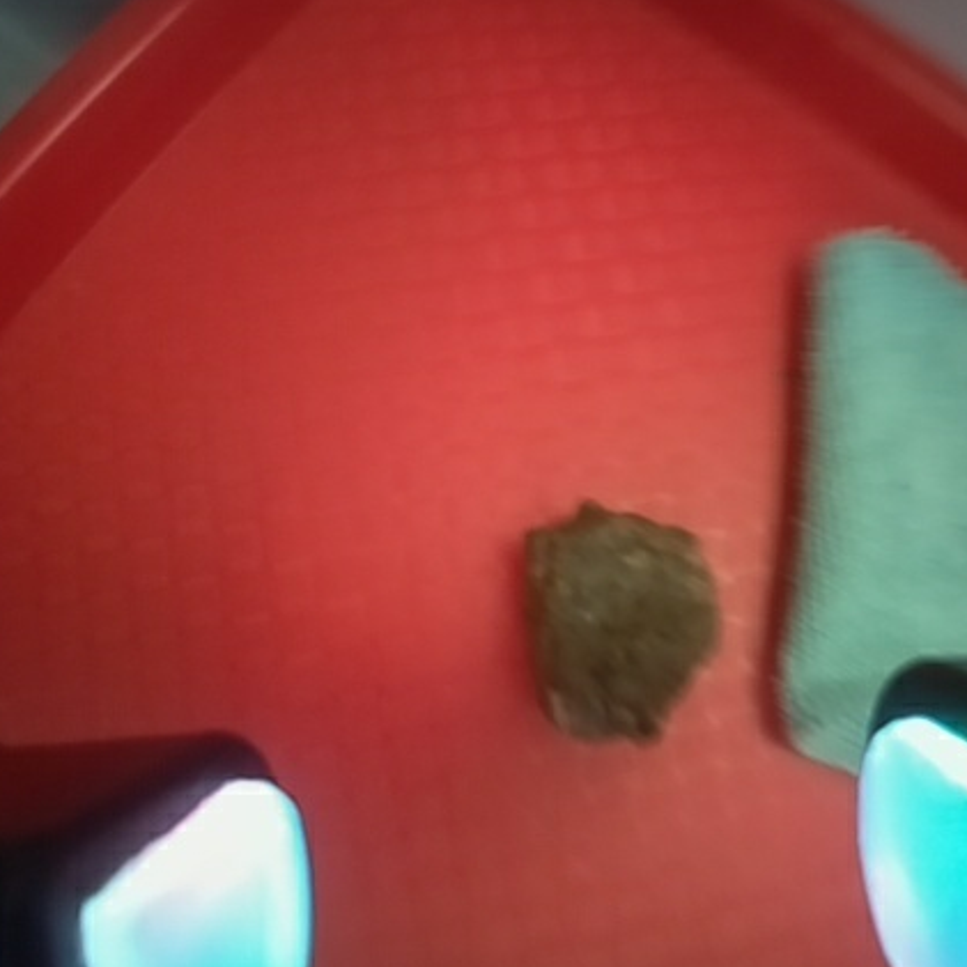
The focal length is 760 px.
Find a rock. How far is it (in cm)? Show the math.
Pixel: (621, 621)
Opposite edges: (622, 513), (622, 740)
Apparent size = 740 - 513 = 227 px
Actual size ≈ 3.7 cm
Depth = focal length × actual size / apparent size = 760 × 3.7 / 227 = 12.4 cm
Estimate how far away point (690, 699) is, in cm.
12.9
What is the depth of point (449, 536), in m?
0.128
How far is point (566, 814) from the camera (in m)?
0.124
